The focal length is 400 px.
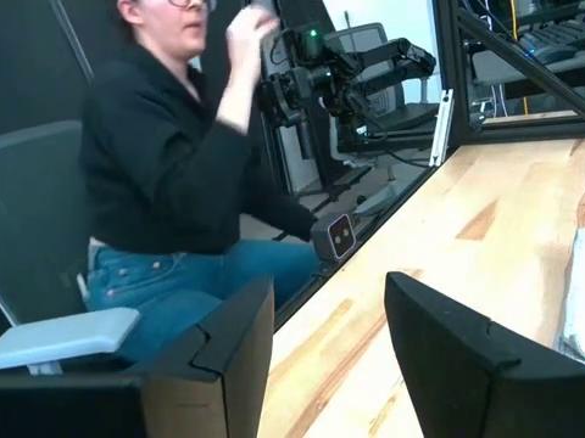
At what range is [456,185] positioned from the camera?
62.6cm

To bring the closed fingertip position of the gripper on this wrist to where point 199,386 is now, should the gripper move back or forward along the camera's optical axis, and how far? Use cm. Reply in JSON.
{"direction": "back", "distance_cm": 6.1}

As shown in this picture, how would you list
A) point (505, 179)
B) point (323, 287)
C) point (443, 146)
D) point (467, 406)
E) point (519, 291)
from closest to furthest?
point (467, 406) < point (519, 291) < point (323, 287) < point (505, 179) < point (443, 146)

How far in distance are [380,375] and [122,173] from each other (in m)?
0.54

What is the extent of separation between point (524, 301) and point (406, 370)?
0.31 m

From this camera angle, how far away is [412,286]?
0.09m

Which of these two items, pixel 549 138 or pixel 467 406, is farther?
pixel 549 138

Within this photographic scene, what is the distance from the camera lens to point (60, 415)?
3.6cm

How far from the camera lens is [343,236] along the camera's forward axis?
0.49m

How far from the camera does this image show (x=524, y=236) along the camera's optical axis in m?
0.44

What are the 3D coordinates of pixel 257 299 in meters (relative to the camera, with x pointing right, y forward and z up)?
(-0.007, 0.087, -0.018)

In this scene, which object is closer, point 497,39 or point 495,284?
point 495,284

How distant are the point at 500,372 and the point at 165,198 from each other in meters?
0.65

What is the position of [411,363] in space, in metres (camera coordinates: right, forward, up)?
(0.026, 0.087, -0.032)

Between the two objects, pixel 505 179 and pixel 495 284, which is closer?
pixel 495 284

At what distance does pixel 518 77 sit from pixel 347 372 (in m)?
0.71

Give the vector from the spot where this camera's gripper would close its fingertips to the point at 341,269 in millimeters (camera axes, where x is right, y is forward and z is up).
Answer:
(48, 372, -42)

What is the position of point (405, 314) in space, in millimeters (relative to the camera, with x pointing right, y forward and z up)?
(26, 89, -22)

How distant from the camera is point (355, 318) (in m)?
0.39

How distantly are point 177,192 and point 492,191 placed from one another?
1.578ft

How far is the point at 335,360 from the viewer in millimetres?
350

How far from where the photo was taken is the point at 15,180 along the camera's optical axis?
703 millimetres

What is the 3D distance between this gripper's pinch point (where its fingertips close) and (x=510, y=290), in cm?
32.0

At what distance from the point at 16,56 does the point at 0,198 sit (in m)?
1.01

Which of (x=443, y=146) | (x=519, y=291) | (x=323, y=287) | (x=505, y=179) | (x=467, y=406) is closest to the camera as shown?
(x=467, y=406)

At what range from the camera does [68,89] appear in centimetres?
154.2

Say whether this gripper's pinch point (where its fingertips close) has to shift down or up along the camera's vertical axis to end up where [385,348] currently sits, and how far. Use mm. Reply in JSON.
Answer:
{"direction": "down", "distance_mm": 94}
